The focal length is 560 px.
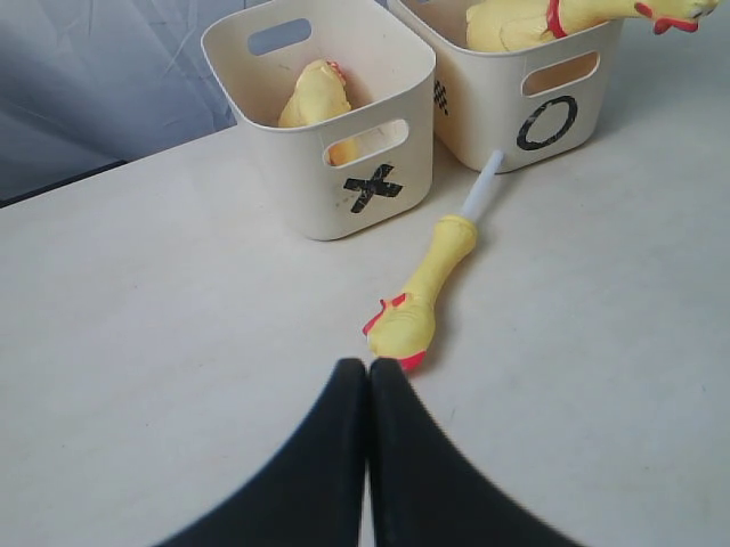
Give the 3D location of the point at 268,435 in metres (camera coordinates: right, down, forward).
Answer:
(-0.071, 0.142, 0.425)

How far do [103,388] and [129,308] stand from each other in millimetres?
82

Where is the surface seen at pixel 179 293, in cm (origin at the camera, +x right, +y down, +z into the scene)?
(-17.4, 4.3, 53.3)

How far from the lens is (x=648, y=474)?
1.219ft

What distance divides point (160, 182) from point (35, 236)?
0.141 m

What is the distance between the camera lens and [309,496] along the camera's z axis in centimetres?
6.8

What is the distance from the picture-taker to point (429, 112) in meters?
0.497

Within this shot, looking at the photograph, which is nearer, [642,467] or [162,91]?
[642,467]

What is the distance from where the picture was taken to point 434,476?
2.89 inches

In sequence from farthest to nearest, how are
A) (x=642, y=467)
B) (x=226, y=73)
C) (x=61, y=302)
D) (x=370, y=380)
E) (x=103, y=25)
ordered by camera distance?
(x=103, y=25) → (x=226, y=73) → (x=61, y=302) → (x=642, y=467) → (x=370, y=380)

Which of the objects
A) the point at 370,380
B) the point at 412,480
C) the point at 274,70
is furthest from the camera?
the point at 274,70

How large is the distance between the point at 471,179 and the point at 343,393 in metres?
0.514

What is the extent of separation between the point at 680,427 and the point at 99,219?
1.901 feet

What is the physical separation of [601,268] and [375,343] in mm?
211

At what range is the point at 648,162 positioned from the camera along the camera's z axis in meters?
0.572

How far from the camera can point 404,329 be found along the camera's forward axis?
0.432 metres

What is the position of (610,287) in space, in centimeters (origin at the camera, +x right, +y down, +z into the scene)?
(20.8, 3.4, 47.5)

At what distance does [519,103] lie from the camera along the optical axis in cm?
51.5

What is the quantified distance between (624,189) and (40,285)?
58.3 cm

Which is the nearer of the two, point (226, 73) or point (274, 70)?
point (226, 73)

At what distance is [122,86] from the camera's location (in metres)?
0.803

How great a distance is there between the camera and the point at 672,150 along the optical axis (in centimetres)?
57.8

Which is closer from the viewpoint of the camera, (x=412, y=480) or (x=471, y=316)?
(x=412, y=480)
